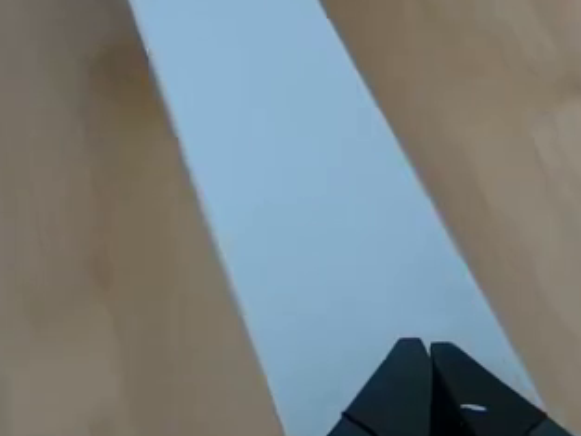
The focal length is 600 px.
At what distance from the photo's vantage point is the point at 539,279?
0.17 m

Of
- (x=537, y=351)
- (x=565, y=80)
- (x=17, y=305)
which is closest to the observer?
(x=537, y=351)

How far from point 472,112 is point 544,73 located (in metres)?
0.03

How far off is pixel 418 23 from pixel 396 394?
184 millimetres

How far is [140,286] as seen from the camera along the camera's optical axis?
22.4 cm

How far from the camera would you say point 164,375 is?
20.4 cm

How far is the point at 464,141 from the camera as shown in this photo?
0.20 m

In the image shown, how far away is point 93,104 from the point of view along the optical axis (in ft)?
0.89

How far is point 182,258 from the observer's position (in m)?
0.22

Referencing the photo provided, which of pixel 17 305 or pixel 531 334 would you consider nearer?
pixel 531 334

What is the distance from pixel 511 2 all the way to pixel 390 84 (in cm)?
5.4

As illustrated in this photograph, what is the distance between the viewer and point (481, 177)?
19.4cm

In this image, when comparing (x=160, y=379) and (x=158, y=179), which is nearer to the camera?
(x=160, y=379)

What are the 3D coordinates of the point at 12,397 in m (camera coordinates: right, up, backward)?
(-0.098, -0.064, -0.223)

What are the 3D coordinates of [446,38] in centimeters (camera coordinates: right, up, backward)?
(5.8, 6.6, -22.3)

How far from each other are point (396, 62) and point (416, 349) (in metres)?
0.15

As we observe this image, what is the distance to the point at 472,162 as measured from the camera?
198 millimetres

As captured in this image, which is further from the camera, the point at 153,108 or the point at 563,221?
the point at 153,108

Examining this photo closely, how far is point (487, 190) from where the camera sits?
19.1 cm

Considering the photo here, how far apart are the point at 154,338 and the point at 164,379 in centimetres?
1.5

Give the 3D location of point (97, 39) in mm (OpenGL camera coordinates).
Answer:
(-85, 79, -290)

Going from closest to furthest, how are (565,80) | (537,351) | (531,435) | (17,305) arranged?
(531,435), (537,351), (565,80), (17,305)

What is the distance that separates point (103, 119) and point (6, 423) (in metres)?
0.12
